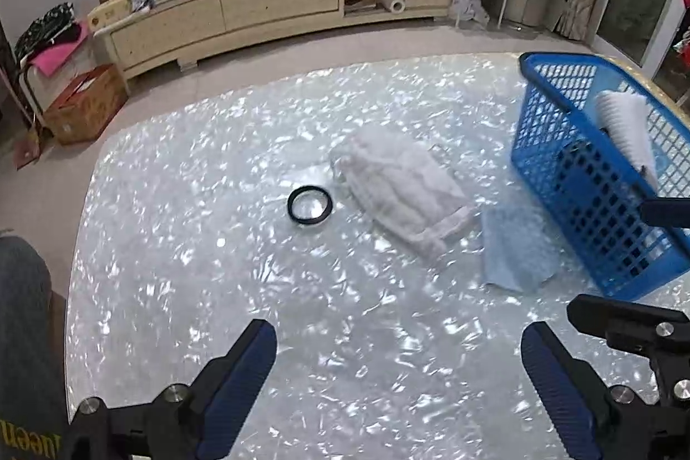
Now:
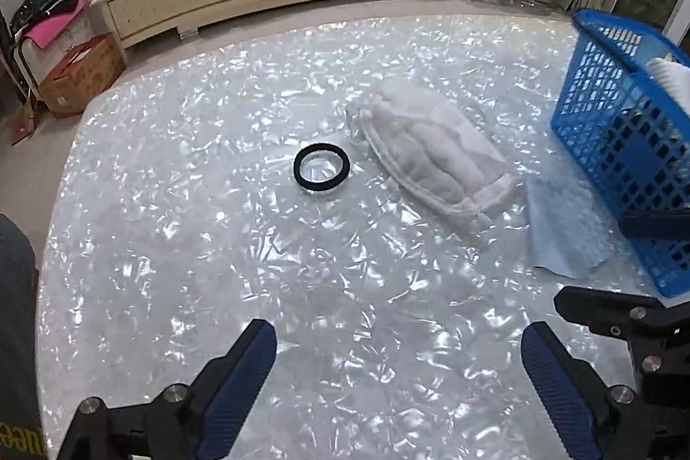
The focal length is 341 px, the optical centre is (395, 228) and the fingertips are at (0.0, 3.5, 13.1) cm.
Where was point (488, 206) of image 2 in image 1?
[447, 234]
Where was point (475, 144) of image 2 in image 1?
[437, 183]
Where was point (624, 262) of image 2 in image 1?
[573, 276]
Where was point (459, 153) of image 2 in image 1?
[423, 191]
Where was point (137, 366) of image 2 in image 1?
[160, 368]
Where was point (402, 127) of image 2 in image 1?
[375, 172]
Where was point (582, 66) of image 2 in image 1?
[530, 107]
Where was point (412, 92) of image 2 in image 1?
[386, 138]
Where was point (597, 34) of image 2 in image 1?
[539, 79]
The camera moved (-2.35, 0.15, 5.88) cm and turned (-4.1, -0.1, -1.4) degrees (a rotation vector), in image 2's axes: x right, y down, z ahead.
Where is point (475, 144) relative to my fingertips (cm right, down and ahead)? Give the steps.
Same point in image 1: (437, 183)
Lens distortion: too large to triangulate
Depth by eye ≈ 27.7 cm
Right of the camera ≈ 6.7 cm
Down from the camera ≈ -7.1 cm
Offset = (right, down, depth) - fingertips = (6.7, -7.1, 27.7) - (0.0, 3.5, 13.1) = (6.7, -10.6, 14.6) cm
Between the fingers? no
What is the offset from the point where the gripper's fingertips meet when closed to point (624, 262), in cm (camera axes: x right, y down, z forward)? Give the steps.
Same point in image 1: (573, 276)
Lens distortion: too large to triangulate
Depth by eye ≈ 25.2 cm
Right of the camera ≈ 20.3 cm
Down from the camera ≈ 3.0 cm
Offset = (right, down, depth) - fingertips = (20.3, 3.0, 25.2) - (0.0, 3.5, 13.1) = (20.3, -0.5, 12.1) cm
Between the fingers? no
